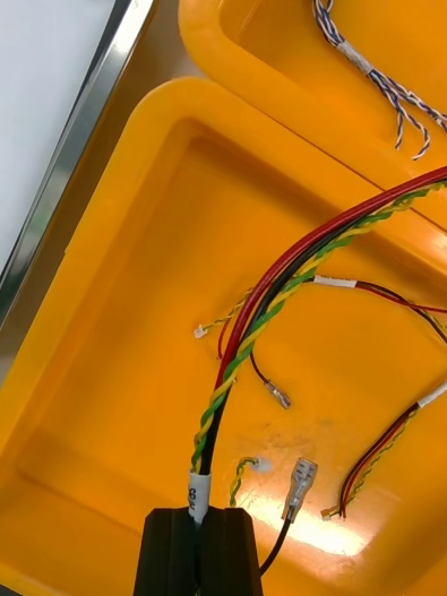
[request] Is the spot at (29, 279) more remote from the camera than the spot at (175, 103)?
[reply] Yes.
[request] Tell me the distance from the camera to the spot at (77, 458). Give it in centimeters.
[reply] About 30.7 cm from the camera.
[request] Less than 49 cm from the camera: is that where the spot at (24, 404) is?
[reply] Yes.
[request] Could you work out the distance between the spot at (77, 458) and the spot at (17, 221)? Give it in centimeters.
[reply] Close to 16.8 cm.
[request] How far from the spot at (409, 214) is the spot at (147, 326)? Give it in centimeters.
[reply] My estimate is 15.9 cm.
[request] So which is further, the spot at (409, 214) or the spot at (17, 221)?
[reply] That's the spot at (17, 221).
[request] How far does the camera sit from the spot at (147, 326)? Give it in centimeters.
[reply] The depth is 27.5 cm.
